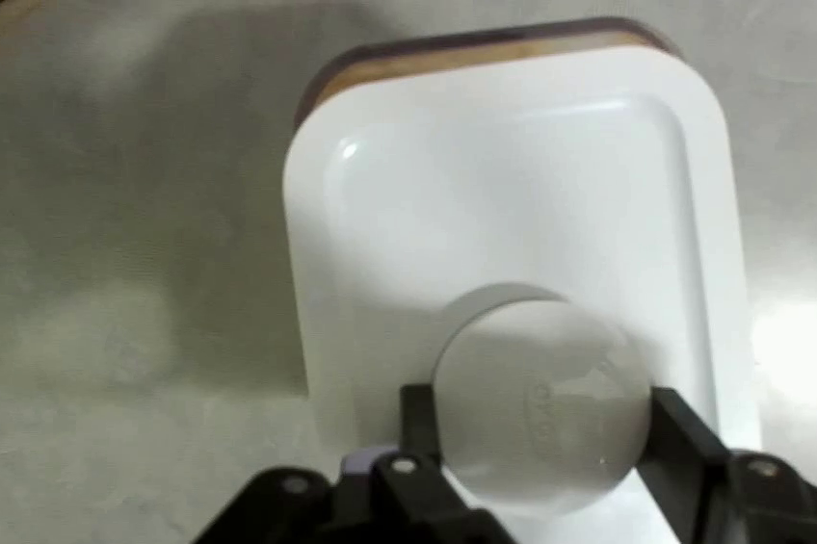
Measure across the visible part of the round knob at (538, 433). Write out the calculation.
Real size: about 5.3 cm
Edge pixels: (532, 515), (548, 301)
Size in the image = sqrt((548 - 532)^2 + (515 - 301)^2) = 215 px
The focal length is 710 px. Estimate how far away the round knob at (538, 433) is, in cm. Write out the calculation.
Depth = focal length * real size / size in the image = 710 * 5.3 / 215 = 17.5 cm
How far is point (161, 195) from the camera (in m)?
0.348
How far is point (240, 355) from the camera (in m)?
0.364
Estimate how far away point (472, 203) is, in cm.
17.6
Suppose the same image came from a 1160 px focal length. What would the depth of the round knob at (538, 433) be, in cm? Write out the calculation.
Depth = focal length * real size / size in the image = 1160 * 5.3 / 215 = 28.6 cm
